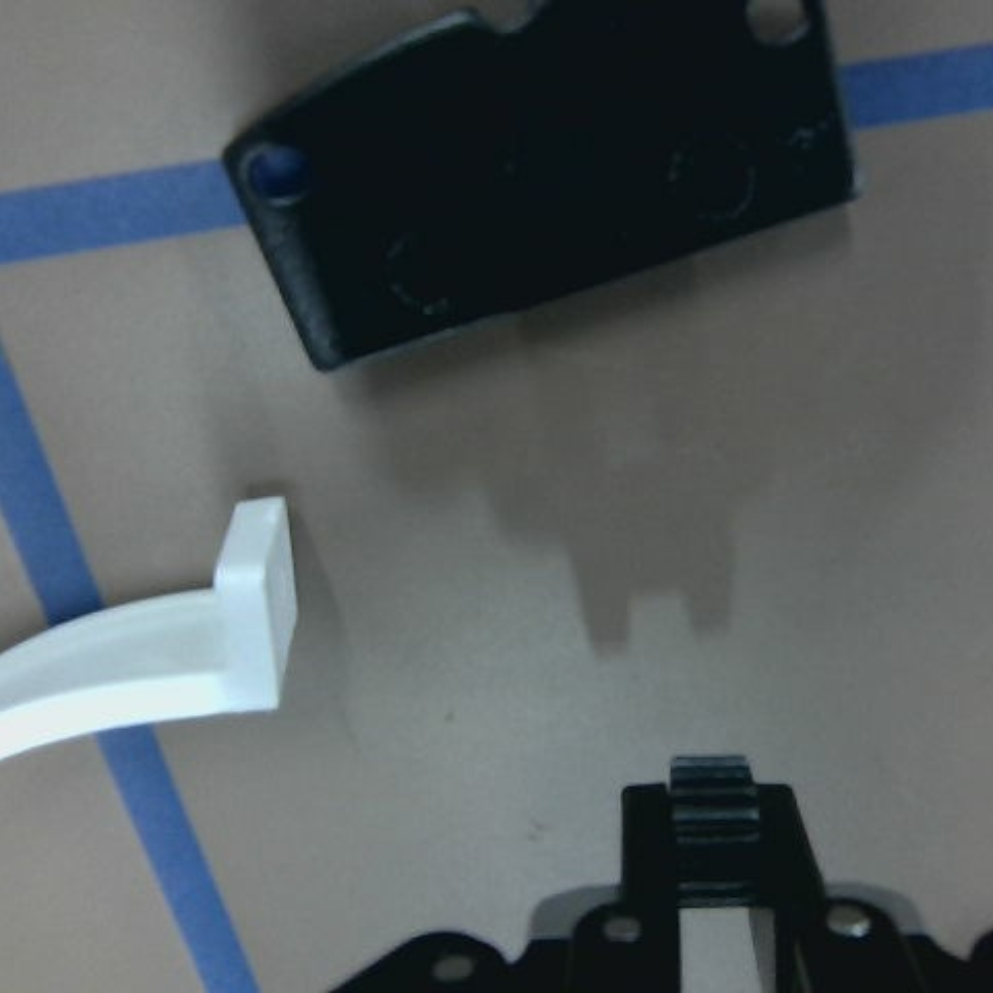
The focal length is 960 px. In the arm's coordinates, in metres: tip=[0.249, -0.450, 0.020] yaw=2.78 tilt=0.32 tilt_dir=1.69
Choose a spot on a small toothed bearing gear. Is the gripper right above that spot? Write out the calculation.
Small toothed bearing gear: pixel (714, 799)
Going straight down, the gripper lands at: (668, 724)
Error right in the image ≈ -0.001 m
Error up in the image ≈ 0.016 m (measured parallel to the ground, though from here the point appears below the landing spot)
Image right, in the arm's axes = (cos(yaw), sin(yaw)) = (cos(2.78), sin(2.78)) = (-0.935, 0.354)
Image up, in the arm's axes = (-sin(yaw), cos(yaw)) = (-0.354, -0.935)
Move = error right · image right + error up · image up = -0.001 · (-0.935, 0.354) + 0.016 · (-0.354, -0.935) = (-0.005, -0.015) m
Target = tip + move = (0.249, -0.450) + (-0.005, -0.015) = (0.244, -0.465) m
Length of the move = √((-0.005)² + (-0.015)²) = 0.016 m
Lined up (within 0.02 m)? 0.016 < 0.02, so yes
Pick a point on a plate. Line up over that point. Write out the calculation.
Plate: pixel (563, 176)
Going straight down, the gripper lands at: (668, 724)
Error right in the image ≈ -0.018 m
Error up in the image ≈ 0.106 m
Image right, in the arm's axes = (cos(yaw), sin(yaw)) = (cos(2.78), sin(2.78)) = (-0.935, 0.354)
Image up, in the arm's axes = (-sin(yaw), cos(yaw)) = (-0.354, -0.935)
Move = error right · image right + error up · image up = -0.018 · (-0.935, 0.354) + 0.106 · (-0.354, -0.935) = (-0.021, -0.105) m
Target = tip + move = (0.249, -0.450) + (-0.021, -0.105) = (0.228, -0.555) m
Length of the move = √((-0.021)² + (-0.105)²) = 0.107 m
Lined up before moving (within 0.02 m)? 0.107 ≥ 0.02, so no
